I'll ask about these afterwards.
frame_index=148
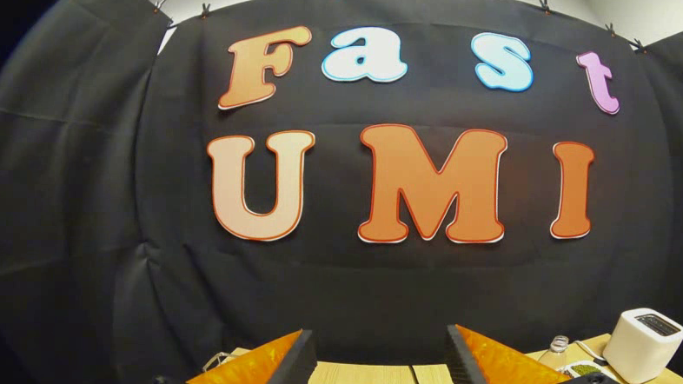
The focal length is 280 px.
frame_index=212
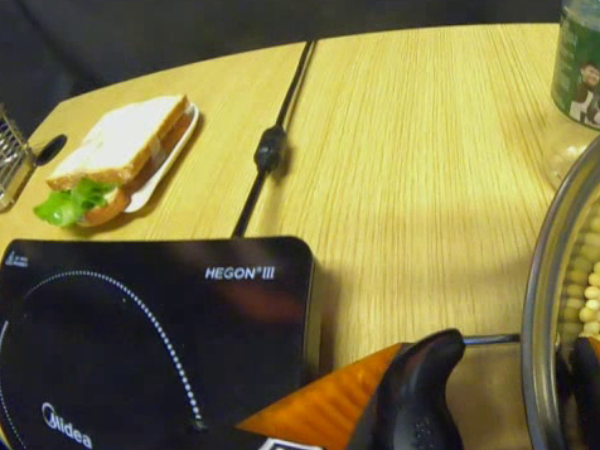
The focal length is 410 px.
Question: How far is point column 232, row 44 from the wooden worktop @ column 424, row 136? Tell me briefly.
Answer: My estimate is 0.328 m.

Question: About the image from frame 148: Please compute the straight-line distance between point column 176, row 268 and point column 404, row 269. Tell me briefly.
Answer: roughly 0.645 m

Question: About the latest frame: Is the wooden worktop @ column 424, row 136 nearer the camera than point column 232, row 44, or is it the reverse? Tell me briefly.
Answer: Closer: the wooden worktop @ column 424, row 136

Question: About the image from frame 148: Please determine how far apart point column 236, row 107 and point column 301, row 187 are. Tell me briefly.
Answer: About 0.341 m, straight-line.

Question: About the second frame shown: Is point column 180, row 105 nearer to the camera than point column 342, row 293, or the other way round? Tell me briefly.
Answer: That would be point column 342, row 293.

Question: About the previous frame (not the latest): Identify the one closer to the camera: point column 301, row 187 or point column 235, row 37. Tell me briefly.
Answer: Going with point column 301, row 187.

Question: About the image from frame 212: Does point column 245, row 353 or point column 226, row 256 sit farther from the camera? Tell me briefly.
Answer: Probably point column 226, row 256.

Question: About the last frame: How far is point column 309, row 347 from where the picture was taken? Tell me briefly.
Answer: 0.151 m or so.

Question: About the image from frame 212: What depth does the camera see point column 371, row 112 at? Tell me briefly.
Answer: About 0.297 m from the camera.

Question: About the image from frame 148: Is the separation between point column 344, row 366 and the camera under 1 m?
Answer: yes

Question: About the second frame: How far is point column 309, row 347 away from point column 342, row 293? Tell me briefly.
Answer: Estimated: 0.062 m.

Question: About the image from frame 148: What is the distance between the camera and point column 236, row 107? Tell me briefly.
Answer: I'd say 0.717 m.

